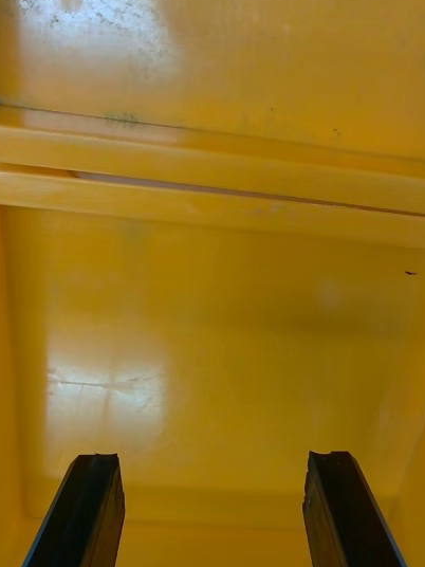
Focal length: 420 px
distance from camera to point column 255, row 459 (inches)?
12.7 inches
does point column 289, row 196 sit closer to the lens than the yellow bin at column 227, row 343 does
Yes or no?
yes
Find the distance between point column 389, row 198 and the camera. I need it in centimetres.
17.9 centimetres
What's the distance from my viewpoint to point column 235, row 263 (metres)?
0.259 metres
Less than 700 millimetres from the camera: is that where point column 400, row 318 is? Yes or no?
yes
